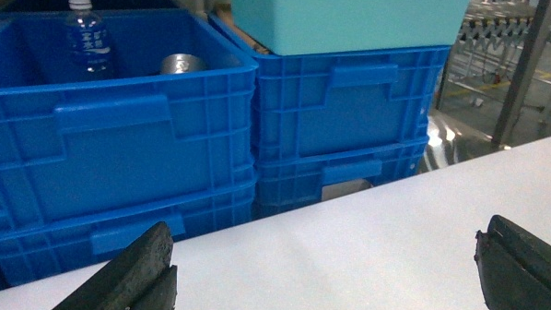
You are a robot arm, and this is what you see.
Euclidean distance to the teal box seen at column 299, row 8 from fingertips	39.7 cm.
